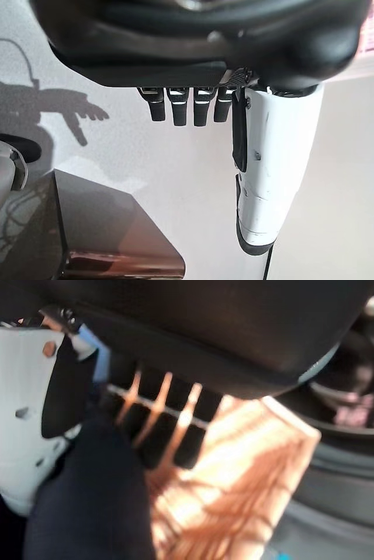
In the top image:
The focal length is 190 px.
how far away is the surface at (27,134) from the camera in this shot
Somewhere near 20.0in.

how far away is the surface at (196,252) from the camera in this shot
Somewhere near 40.3in.

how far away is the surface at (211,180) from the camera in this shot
Somewhere near 42.3in.

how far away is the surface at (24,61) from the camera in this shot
Somewhere near 19.3in.

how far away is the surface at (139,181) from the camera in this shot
Somewhere near 29.7in.

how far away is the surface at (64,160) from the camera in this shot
Somewhere near 22.4in.

